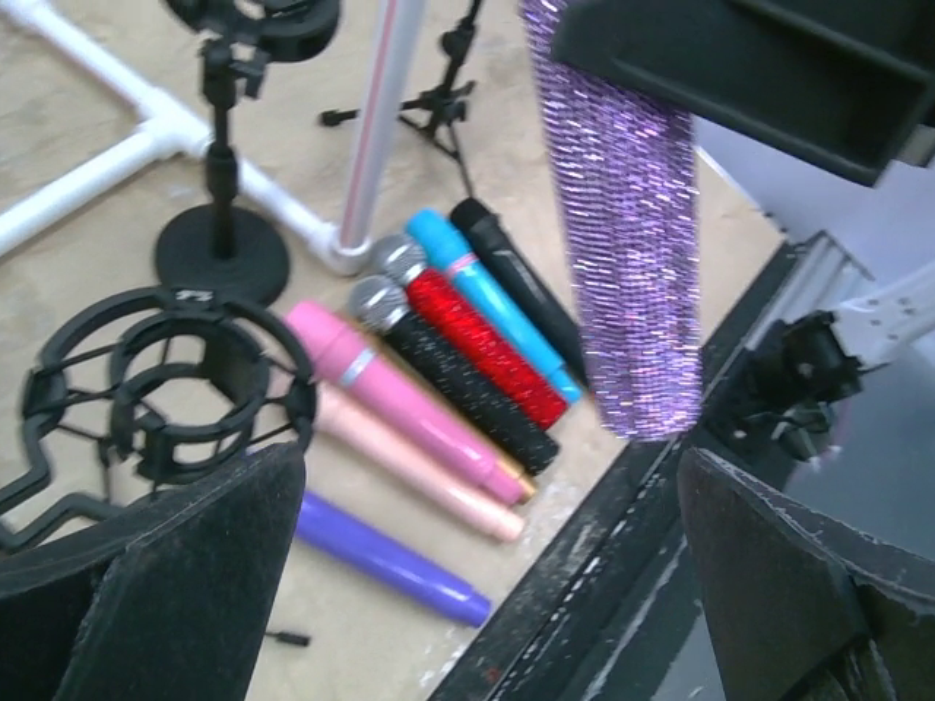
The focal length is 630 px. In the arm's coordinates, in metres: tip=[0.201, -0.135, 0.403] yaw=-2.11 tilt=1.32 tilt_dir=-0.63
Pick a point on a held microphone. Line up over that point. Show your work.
Held microphone: pixel (620, 234)
Going straight down, the gripper lands at: (335, 601)
Gap right in the picture ≈ 0.030 m
Gap up in the picture ≈ 0.062 m
Picture right, in the arm's axes = (cos(yaw), sin(yaw)) = (cos(-2.11), sin(-2.11)) = (-0.513, -0.858)
Picture up, in the arm's axes = (-sin(yaw), cos(yaw)) = (0.858, -0.513)
Move = gap right × picture right + gap up × picture up = 0.030 × (-0.513, -0.858) + 0.062 × (0.858, -0.513) = (0.038, -0.058) m
Target = tip + move = (0.201, -0.135) + (0.038, -0.058) = (0.239, -0.193) m
Length of the move = √(0.038² + (-0.058)²) = 0.069 m
Already lined up (within 0.02 m)? 0.069 ≥ 0.02, so no
